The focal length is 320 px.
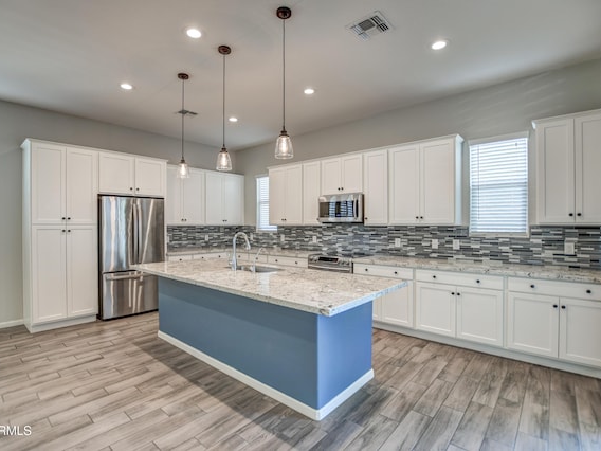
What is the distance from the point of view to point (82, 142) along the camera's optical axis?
4782 millimetres

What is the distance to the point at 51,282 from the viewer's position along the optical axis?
13.4 ft

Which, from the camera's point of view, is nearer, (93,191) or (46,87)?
(46,87)

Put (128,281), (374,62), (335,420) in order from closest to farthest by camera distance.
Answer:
(335,420)
(374,62)
(128,281)

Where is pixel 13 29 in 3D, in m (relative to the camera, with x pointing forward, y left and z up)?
(2.60, 2.39, 1.63)

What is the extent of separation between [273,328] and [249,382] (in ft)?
1.96

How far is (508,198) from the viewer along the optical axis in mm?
3707

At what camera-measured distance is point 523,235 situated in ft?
11.8

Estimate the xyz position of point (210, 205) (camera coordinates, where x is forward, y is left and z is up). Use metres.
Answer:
(6.20, 1.78, 0.38)

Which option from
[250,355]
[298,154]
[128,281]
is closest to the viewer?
[250,355]

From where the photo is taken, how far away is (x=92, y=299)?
4.44 metres

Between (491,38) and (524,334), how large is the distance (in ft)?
9.01

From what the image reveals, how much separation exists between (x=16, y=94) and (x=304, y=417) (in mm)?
4952

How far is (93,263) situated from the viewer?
4442 mm

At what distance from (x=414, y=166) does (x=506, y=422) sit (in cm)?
281

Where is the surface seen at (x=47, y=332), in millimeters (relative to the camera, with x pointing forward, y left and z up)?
(3987, 3230, -1367)

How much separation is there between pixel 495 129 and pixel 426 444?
11.2 feet

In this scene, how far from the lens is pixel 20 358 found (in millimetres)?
3227

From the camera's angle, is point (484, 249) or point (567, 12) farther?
point (484, 249)

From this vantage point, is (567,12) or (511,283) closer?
(567,12)

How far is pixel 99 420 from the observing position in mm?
2220

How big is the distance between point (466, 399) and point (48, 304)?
4840 millimetres

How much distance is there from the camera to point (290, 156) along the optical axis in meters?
2.71
